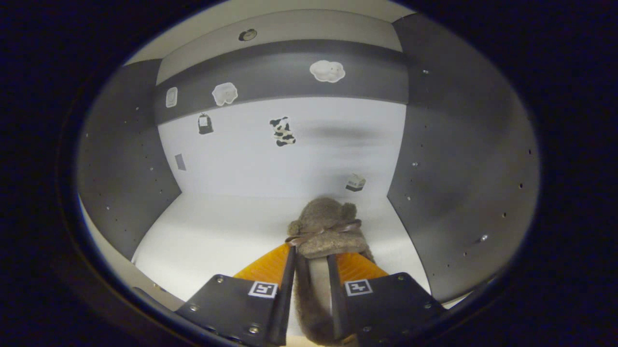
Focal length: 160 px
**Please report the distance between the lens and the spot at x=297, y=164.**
25.3 centimeters.

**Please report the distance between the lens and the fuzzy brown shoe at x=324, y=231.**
13.5 centimeters.

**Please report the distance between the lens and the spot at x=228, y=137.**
22.5 centimeters.

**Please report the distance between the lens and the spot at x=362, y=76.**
16.6 centimeters.

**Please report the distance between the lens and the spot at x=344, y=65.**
15.9 centimeters.

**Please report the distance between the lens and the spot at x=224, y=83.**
17.1 centimeters.

